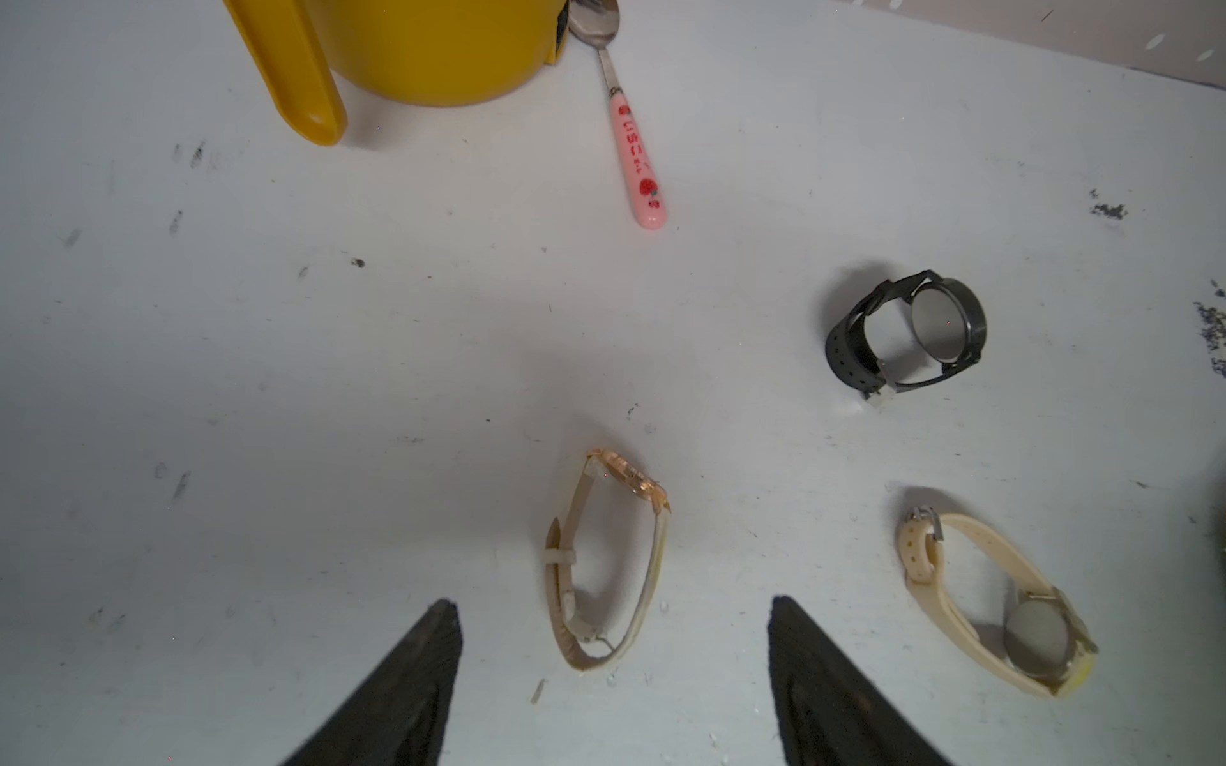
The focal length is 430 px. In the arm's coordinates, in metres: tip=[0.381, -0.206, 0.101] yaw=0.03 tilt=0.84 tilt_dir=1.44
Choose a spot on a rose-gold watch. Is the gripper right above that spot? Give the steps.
Rose-gold watch: at (627, 480)
Spot straight below the gripper: (577, 586)
Gap right in the image ~ 0.017 m
Gap up in the image ~ 0.036 m
Image right, in the arm's axes = (cos(yaw), sin(yaw)) = (cos(0.03), sin(0.03)) = (1.000, 0.030)
Image up, in the arm's axes = (-sin(yaw), cos(yaw)) = (-0.030, 1.000)
Move = gap right * image right + gap up * image up = 0.017 * (1.000, 0.030) + 0.036 * (-0.030, 1.000) = (0.016, 0.037) m
Goal = tip + move = (0.381, -0.206) + (0.016, 0.037) = (0.397, -0.169) m
Length of the move = sqrt(0.016**2 + 0.037**2) = 0.040 m
Lined up (within 0.02 m)? 0.040 >= 0.02, so no
